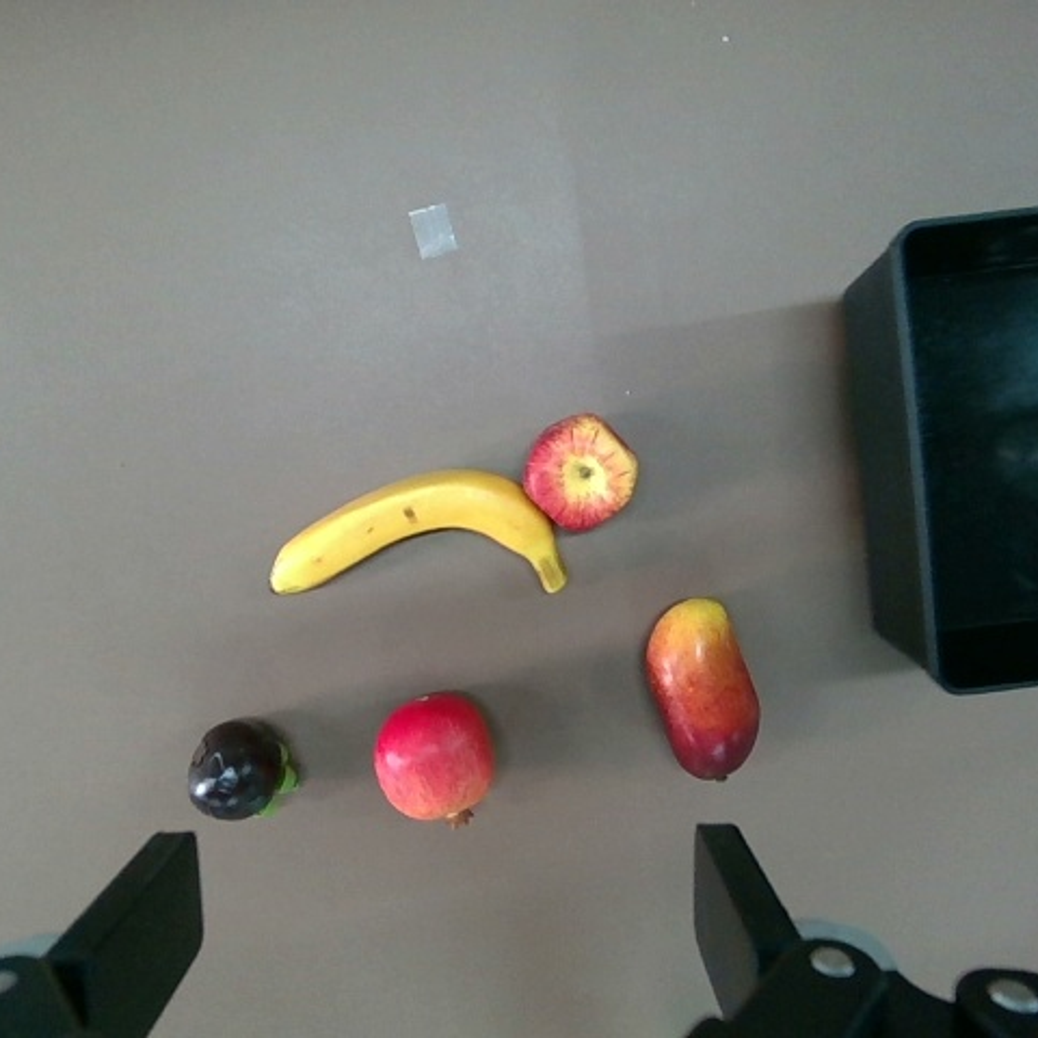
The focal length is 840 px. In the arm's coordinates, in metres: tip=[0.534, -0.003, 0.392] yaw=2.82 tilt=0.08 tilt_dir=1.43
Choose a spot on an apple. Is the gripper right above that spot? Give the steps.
Apple: at (582, 470)
Spot straight below the gripper: (481, 529)
Gap right in the picture ~ 0.061 m
Gap up in the picture ~ 0.038 m
Picture right, in the arm's axes = (cos(yaw), sin(yaw)) = (cos(2.82), sin(2.82)) = (-0.949, 0.316)
Picture up, in the arm's axes = (-sin(yaw), cos(yaw)) = (-0.316, -0.949)
Move = gap right * picture right + gap up * picture up = 0.061 * (-0.949, 0.316) + 0.038 * (-0.316, -0.949) = (-0.070, -0.017) m
Target = tip + move = (0.534, -0.003) + (-0.070, -0.017) = (0.464, -0.020) m
Distance to move = sqrt((-0.070)**2 + (-0.017)**2) = 0.072 m
Lined up (within 0.02 m)? 0.072 >= 0.02, so no
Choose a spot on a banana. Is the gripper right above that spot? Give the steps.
Banana: at (448, 498)
Spot straight below the gripper: (481, 529)
Gap right in the picture ~ -0.020 m
Gap up in the picture ~ 0.021 m
Picture right, in the arm's axes = (cos(yaw), sin(yaw)) = (cos(2.82), sin(2.82)) = (-0.949, 0.316)
Picture up, in the arm's axes = (-sin(yaw), cos(yaw)) = (-0.316, -0.949)
Move = gap right * picture right + gap up * picture up = -0.020 * (-0.949, 0.316) + 0.021 * (-0.316, -0.949) = (0.012, -0.026) m
Target = tip + move = (0.534, -0.003) + (0.012, -0.026) = (0.546, -0.029) m
Distance to move = sqrt(0.012**2 + (-0.026)**2) = 0.029 m
Lined up (within 0.02 m)? 0.029 >= 0.02, so no
